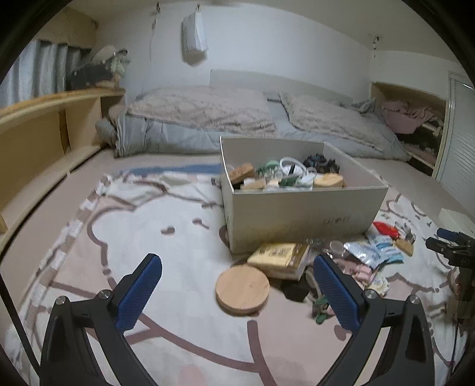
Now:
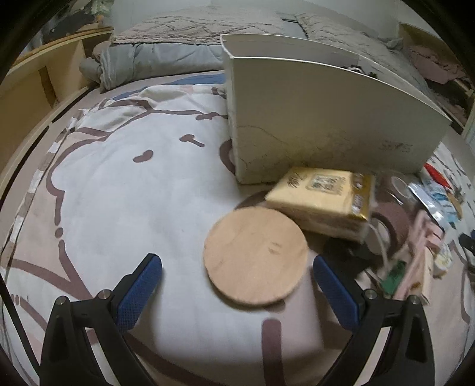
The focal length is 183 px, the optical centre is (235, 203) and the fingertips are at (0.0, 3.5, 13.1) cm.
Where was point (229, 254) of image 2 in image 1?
[229, 287]
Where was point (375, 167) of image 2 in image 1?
[321, 236]
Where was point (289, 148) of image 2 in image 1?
[262, 233]
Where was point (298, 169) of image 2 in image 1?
[266, 244]
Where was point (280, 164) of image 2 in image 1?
[256, 241]
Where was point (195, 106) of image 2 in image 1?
[200, 194]
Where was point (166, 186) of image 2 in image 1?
[188, 254]
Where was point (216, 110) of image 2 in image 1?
[215, 200]
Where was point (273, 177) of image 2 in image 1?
[252, 249]
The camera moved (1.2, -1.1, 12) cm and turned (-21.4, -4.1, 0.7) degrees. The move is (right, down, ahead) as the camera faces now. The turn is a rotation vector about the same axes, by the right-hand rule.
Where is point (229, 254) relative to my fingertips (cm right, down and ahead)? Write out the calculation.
Match in image 1: (229, 287)
Lens distortion: too large to triangulate
Depth by eye ≈ 10.9 cm
Right of the camera = (x - centre x) · depth / focal length = (229 - 235) · 10.9 / 183 = -0.4 cm
Down from the camera = (y - centre y) · depth / focal length = (254 - 203) · 10.9 / 183 = 3.0 cm
Offset = (right, down, depth) - fingertips = (-0.4, 3.0, 10.9) - (0.0, 3.5, 13.1) = (-0.4, -0.5, -2.2) cm
Between the fingers? yes
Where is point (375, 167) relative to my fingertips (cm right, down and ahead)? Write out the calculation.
Match in image 1: (321, 236)
Lens distortion: too large to triangulate
Depth by eye ≈ 15.7 cm
Right of the camera ≈ 15.6 cm
Down from the camera ≈ -4.0 cm
Offset = (right, down, depth) - fingertips = (15.6, -4.0, 15.7) - (0.0, 3.5, 13.1) = (15.6, -7.5, 2.6) cm
Between the fingers? no
